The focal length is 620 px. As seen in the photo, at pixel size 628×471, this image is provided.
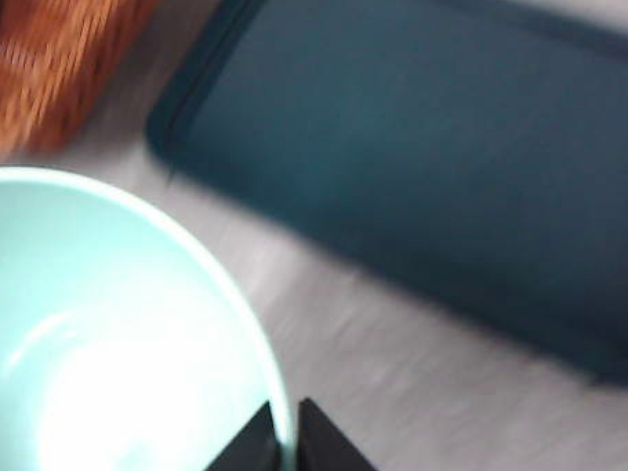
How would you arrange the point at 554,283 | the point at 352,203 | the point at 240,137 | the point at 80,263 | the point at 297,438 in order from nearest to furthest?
the point at 297,438
the point at 80,263
the point at 554,283
the point at 352,203
the point at 240,137

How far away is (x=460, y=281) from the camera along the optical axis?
0.275 meters

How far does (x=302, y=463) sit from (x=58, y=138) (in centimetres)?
26.8

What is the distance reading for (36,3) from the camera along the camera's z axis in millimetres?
361

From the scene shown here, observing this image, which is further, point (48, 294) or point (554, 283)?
point (554, 283)

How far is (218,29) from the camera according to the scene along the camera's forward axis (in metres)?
0.340

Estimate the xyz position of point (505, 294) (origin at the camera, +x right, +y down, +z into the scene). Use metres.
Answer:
(0.082, 0.026, 0.270)

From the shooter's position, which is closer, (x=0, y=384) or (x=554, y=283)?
(x=0, y=384)

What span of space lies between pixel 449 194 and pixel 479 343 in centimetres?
6.9

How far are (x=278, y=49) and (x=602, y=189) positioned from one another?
0.566 ft

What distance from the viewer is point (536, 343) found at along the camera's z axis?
261 mm

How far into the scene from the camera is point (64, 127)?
1.042ft

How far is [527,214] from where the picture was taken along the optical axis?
0.282 metres

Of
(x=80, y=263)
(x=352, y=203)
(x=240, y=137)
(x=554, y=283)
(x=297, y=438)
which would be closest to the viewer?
(x=297, y=438)

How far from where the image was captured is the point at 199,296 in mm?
135

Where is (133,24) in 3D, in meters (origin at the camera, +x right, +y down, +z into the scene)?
(-0.096, -0.112, 0.335)

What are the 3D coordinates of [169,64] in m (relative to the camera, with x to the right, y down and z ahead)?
(-0.079, -0.093, 0.343)

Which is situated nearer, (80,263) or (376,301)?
(80,263)

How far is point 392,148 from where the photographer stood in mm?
303

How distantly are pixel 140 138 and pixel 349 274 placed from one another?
0.443 feet

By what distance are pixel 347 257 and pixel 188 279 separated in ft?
0.517

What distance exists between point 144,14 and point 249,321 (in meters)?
0.286

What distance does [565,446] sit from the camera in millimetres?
250
